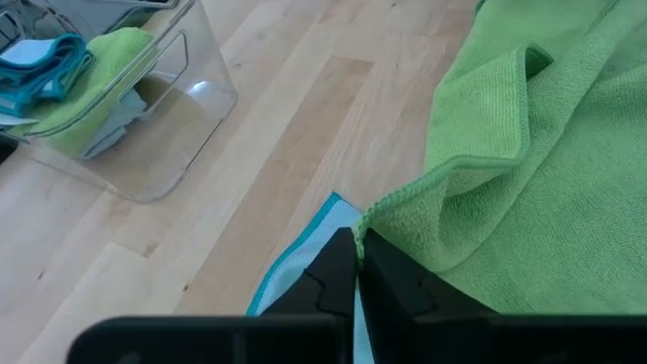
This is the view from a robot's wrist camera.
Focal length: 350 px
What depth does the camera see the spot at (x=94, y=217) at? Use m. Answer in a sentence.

Its depth is about 0.310 m.

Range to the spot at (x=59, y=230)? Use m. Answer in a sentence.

The depth is 0.310 m.

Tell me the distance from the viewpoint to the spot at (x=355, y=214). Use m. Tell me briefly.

0.251 m, roughly.

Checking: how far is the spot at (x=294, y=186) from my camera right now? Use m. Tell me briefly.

Approximately 0.281 m.

